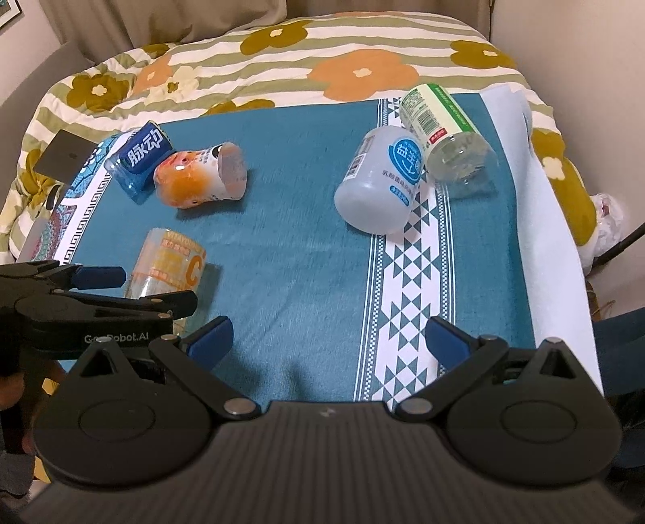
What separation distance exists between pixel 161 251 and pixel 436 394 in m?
0.216

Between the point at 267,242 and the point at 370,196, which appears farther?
the point at 267,242

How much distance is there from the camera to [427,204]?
26.0 centimetres

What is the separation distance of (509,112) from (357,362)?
0.308m

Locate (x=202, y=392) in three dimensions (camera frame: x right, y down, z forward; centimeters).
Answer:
(-2.9, 3.4, 6.1)

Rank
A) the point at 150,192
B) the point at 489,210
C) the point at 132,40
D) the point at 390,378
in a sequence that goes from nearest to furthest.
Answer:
the point at 390,378 → the point at 489,210 → the point at 150,192 → the point at 132,40

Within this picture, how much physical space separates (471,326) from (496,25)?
1322 mm

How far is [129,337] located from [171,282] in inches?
3.47

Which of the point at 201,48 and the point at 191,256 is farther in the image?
the point at 201,48

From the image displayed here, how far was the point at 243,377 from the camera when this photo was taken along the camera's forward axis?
0.694 ft

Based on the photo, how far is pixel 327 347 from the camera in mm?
214

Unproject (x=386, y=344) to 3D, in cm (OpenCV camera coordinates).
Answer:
(4.4, 6.9, 20.8)

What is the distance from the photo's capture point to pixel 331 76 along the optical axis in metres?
0.703

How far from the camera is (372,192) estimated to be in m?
0.208

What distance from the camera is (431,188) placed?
0.876 feet

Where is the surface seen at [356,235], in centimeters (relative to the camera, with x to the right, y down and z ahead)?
(2.6, -1.2, 25.6)

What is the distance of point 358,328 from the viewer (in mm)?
218

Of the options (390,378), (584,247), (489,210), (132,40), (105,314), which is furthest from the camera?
(132,40)

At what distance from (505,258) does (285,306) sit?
188 mm

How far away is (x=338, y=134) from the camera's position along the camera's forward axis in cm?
32.3

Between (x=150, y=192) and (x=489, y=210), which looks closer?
(x=489, y=210)

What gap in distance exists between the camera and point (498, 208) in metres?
0.246

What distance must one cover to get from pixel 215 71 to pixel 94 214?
2.523ft
